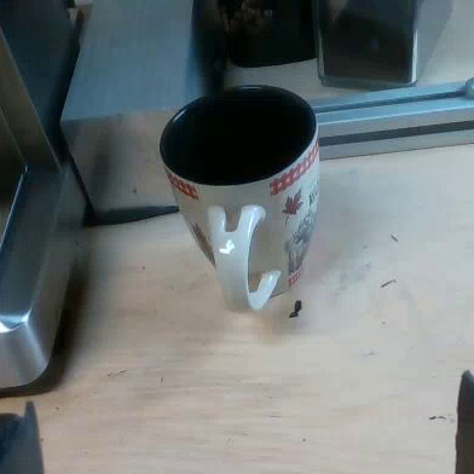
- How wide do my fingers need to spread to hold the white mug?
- Looks like 7.4 cm.
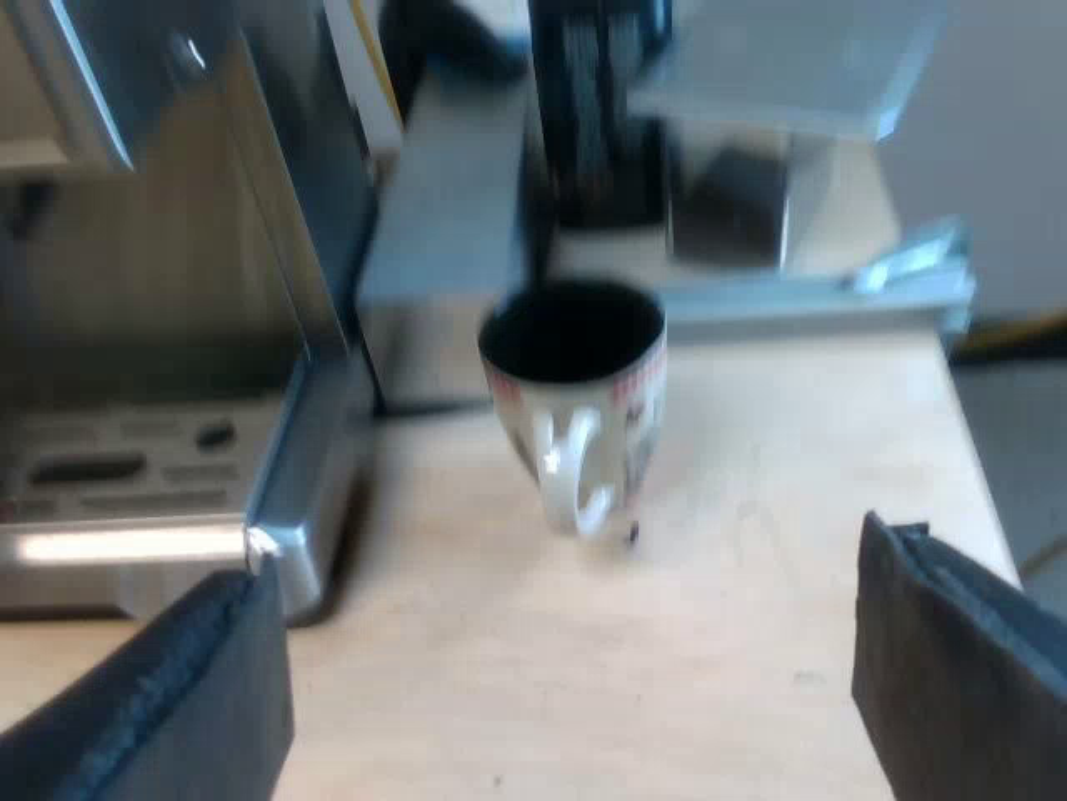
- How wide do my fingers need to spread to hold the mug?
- Looks like 7.4 cm.
